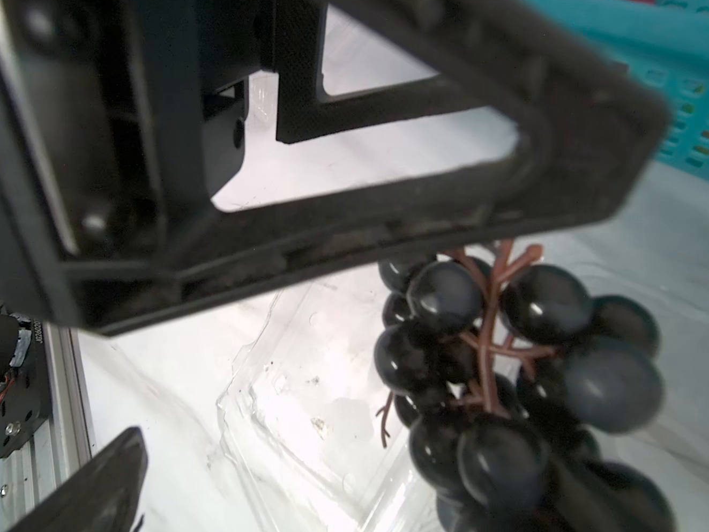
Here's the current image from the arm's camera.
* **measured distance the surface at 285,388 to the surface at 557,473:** 18.0 cm
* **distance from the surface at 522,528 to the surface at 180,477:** 24.3 cm
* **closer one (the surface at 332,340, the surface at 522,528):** The surface at 522,528
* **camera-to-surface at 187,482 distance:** 24.1 cm
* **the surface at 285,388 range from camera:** 23.2 cm
